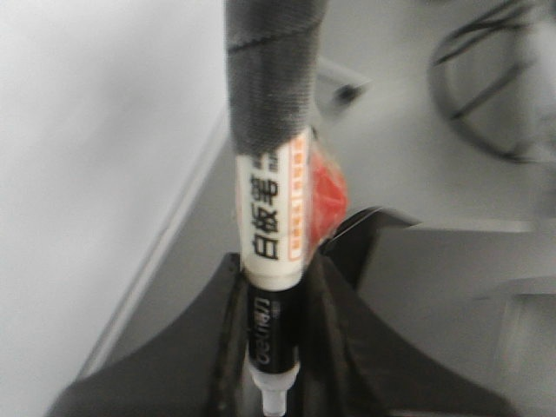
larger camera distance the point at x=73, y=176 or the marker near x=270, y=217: The point at x=73, y=176.
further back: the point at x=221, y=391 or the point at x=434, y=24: The point at x=434, y=24.
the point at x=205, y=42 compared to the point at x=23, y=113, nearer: The point at x=23, y=113.
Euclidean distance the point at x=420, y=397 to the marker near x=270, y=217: 46 mm.
